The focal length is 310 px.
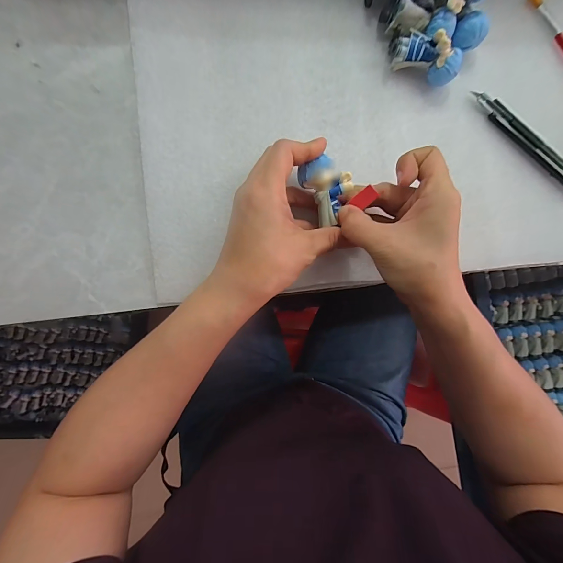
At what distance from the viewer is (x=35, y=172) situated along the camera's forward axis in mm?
242

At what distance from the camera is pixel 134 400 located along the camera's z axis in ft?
0.679

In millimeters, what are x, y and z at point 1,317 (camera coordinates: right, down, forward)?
(-212, 28, 233)

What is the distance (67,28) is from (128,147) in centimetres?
10.4

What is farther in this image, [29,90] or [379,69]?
[379,69]

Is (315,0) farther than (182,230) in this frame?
Yes

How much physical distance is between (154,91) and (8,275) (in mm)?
181

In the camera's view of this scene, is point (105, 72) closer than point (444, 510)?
No

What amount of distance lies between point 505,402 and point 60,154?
1.268 feet

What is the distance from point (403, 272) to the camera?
205 millimetres

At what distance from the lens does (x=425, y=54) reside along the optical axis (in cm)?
26.6

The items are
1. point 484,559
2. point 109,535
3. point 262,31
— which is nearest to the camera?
point 484,559

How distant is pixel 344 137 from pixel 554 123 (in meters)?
0.215

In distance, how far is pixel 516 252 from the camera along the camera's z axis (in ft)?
0.930

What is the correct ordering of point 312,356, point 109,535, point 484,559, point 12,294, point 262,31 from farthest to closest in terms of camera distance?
point 312,356 > point 262,31 > point 12,294 > point 109,535 > point 484,559

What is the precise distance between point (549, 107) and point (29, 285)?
0.492 m

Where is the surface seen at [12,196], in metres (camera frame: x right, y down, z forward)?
(-0.206, -0.065, 0.239)

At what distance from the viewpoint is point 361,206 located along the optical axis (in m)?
0.230

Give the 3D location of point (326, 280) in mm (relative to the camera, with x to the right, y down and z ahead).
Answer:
(39, 0, 266)

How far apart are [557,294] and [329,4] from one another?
0.627 metres

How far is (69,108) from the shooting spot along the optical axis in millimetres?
249

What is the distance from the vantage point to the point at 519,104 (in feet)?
1.000

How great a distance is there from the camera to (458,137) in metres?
0.287
